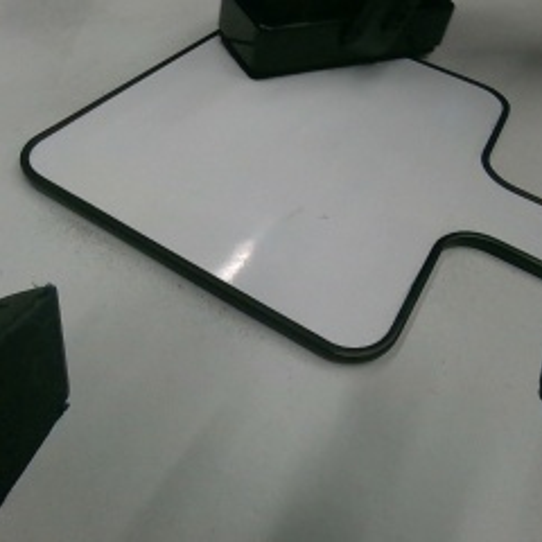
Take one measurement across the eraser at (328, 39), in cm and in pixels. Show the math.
True span ≈ 12.7 cm
Edges: (222, 39), (441, 39)
Span in the image = 441 - 222 = 219 px
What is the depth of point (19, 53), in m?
0.250
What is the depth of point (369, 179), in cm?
21.1
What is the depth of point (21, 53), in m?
0.251
